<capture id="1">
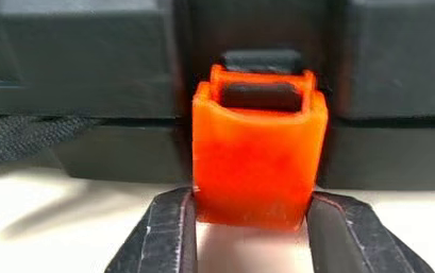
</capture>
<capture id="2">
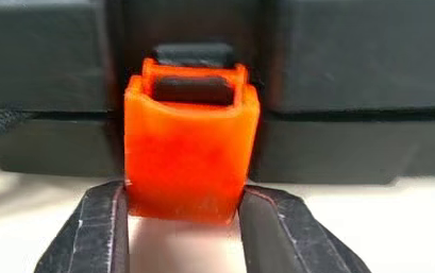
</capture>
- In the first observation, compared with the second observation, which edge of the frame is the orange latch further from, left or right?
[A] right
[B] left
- B
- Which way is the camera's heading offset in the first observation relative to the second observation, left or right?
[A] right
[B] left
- B
